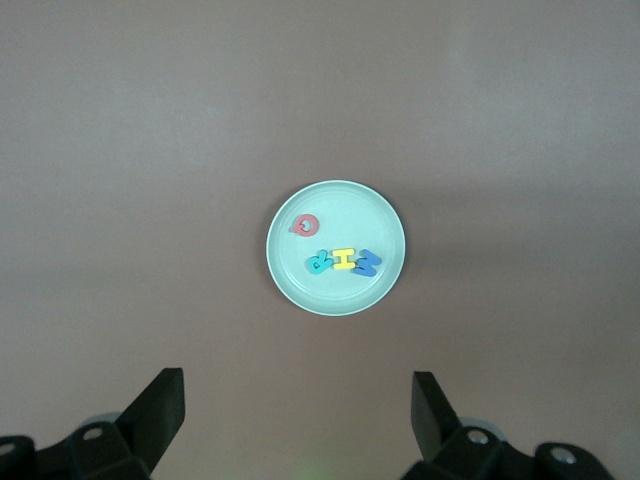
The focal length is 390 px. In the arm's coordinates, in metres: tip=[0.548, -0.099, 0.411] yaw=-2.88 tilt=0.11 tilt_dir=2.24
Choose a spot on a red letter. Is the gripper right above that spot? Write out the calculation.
Red letter: at (307, 226)
Spot straight below the gripper: (304, 235)
Error right in the picture ≈ 0.006 m
Error up in the picture ≈ 0.013 m
Picture right, in the arm's axes = (cos(yaw), sin(yaw)) = (cos(-2.88), sin(-2.88)) = (-0.966, -0.259)
Picture up, in the arm's axes = (-sin(yaw), cos(yaw)) = (0.259, -0.966)
Move = error right × picture right + error up × picture up = 0.006 × (-0.966, -0.259) + 0.013 × (0.259, -0.966) = (-0.002, -0.014) m
New position = tip + move = (0.548, -0.099) + (-0.002, -0.014) = (0.546, -0.113) m
Length of the move = √((-0.002)² + (-0.014)²) = 0.014 m
Lined up (within 0.02 m)? 0.014 < 0.02, so yes
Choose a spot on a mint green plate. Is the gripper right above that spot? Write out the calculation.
Mint green plate: at (345, 205)
Spot straight below the gripper: (304, 235)
Error right in the picture ≈ 0.062 m
Error up in the picture ≈ 0.042 m
Picture right, in the arm's axes = (cos(yaw), sin(yaw)) = (cos(-2.88), sin(-2.88)) = (-0.966, -0.259)
Picture up, in the arm's axes = (-sin(yaw), cos(yaw)) = (0.259, -0.966)
Move = error right × picture right + error up × picture up = 0.062 × (-0.966, -0.259) + 0.042 × (0.259, -0.966) = (-0.049, -0.057) m
New position = tip + move = (0.548, -0.099) + (-0.049, -0.057) = (0.499, -0.156) m
Length of the move = √((-0.049)² + (-0.057)²) = 0.075 m
Lined up (within 0.02 m)? 0.075 ≥ 0.02, so no
